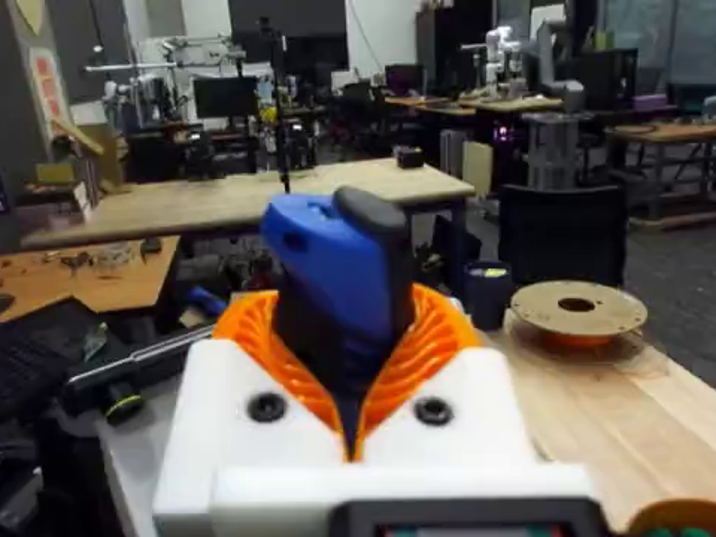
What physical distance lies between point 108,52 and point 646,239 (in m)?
4.64

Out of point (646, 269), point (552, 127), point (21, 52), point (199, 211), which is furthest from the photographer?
point (552, 127)

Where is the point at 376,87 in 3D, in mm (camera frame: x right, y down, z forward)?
(199, -1982, 5935)

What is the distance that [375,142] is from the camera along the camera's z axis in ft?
19.45

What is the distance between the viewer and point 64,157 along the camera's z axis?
2.40 metres

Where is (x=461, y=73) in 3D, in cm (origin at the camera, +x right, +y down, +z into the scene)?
(112.0, -211.8, 593.5)

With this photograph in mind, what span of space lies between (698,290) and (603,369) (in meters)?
2.98

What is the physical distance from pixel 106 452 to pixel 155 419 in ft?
0.09

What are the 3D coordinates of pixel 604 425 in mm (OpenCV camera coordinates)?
(304, 194, 687)

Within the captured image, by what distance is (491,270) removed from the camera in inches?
37.63

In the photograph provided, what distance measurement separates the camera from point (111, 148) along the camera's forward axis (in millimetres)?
2654

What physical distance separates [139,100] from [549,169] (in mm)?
3333

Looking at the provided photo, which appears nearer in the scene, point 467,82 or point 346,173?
point 346,173

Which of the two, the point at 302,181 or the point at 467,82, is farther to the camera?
the point at 467,82

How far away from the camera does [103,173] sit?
263.4cm

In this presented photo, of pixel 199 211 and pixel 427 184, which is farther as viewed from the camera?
pixel 427 184

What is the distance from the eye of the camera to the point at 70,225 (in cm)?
209.9

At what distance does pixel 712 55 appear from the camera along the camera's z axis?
5.20 meters

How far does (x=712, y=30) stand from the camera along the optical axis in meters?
5.17

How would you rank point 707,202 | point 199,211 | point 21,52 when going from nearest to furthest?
point 199,211 → point 21,52 → point 707,202

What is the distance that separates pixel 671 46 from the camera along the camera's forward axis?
5.45 m

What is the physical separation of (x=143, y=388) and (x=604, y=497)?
505mm

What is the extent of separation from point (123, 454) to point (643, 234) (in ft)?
15.16
